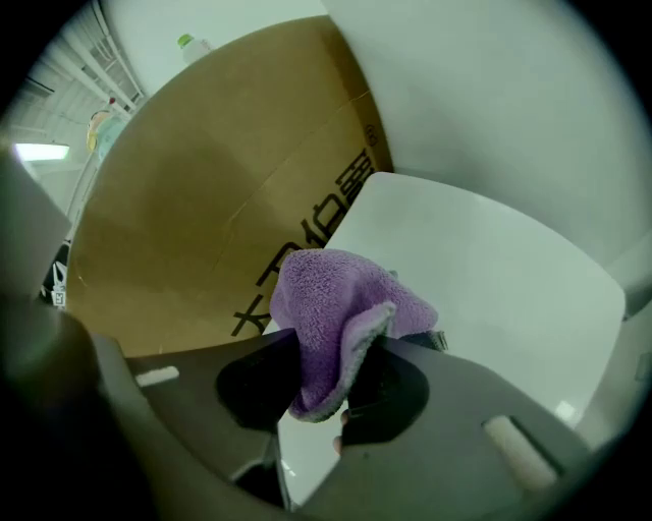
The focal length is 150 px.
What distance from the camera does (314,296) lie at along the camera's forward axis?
0.09 m

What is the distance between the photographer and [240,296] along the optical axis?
0.577 ft

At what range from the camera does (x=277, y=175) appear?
0.15 m

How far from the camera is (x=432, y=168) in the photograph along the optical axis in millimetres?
167

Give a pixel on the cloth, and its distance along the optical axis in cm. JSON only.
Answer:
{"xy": [336, 300], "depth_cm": 8.4}

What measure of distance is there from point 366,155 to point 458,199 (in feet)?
0.49

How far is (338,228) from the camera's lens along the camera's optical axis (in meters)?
0.20

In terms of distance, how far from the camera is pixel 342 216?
23.4cm

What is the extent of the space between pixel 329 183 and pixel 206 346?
282mm

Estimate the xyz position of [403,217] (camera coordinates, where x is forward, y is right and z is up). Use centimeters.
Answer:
(15.8, 8.7, 4.3)

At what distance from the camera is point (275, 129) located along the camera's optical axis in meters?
0.12

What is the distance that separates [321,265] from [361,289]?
0.03m

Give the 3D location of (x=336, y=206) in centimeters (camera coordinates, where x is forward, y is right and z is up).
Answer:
(21.8, 1.6, 7.2)

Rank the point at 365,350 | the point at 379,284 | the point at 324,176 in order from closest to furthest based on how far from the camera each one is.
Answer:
the point at 365,350
the point at 379,284
the point at 324,176

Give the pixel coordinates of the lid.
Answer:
(489,276)

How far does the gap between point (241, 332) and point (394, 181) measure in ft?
0.97

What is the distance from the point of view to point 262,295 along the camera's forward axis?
197 millimetres

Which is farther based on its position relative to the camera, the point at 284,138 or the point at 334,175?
the point at 334,175
